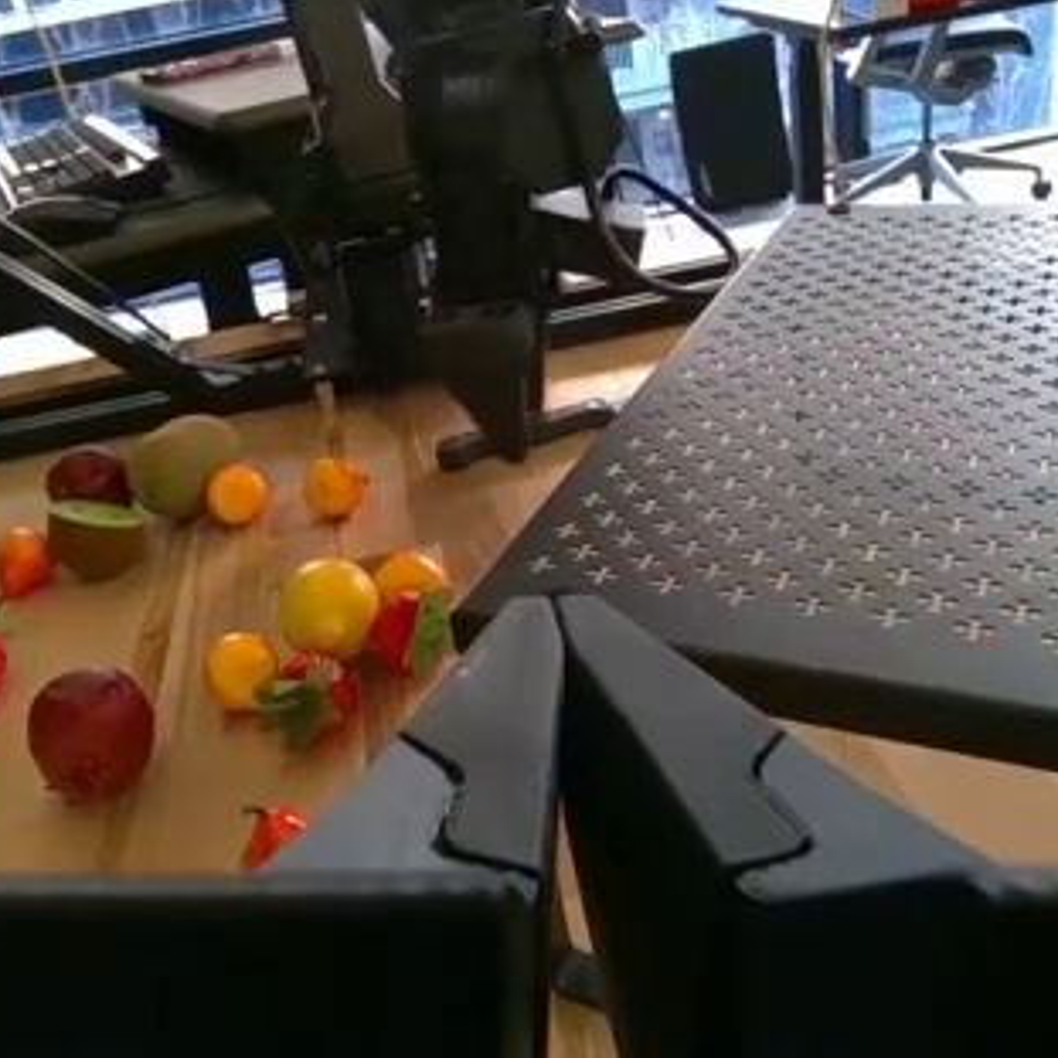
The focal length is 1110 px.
[request] I'd like to know the width of the fruit @ column 90, row 719.
(A) 7 centimeters
(B) 10 centimeters
(C) 4 centimeters
(D) 15 centimeters
[reply] C
[request] Set the gripper width for the red strawberry @ column 311, row 699: how wide is it?
(A) 5 centimeters
(B) 3 centimeters
(C) 2 centimeters
[reply] B
[request] please estimate depth for the fruit @ column 90, row 719
(A) 41 centimeters
(B) 68 centimeters
(C) 112 centimeters
[reply] A
